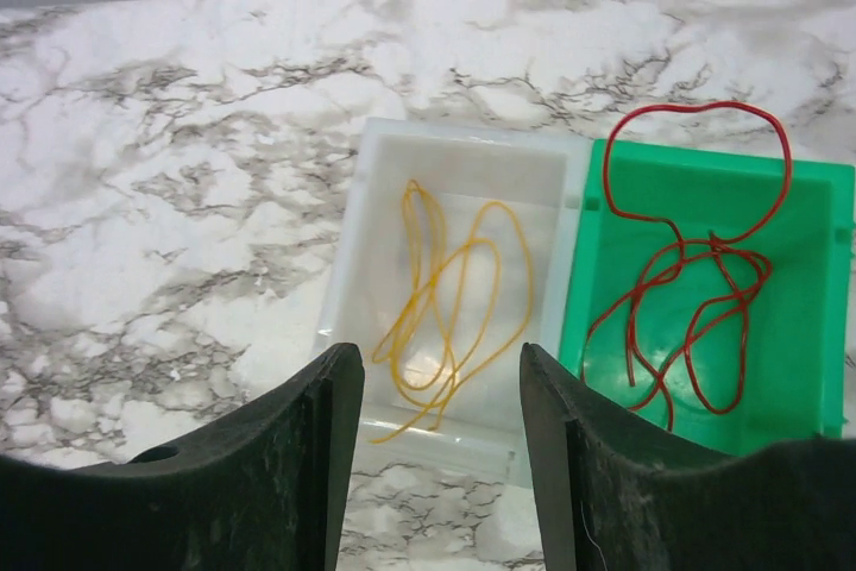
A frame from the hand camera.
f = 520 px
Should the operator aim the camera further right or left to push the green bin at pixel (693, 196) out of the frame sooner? Left.
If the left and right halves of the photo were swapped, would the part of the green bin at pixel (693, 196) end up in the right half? No.
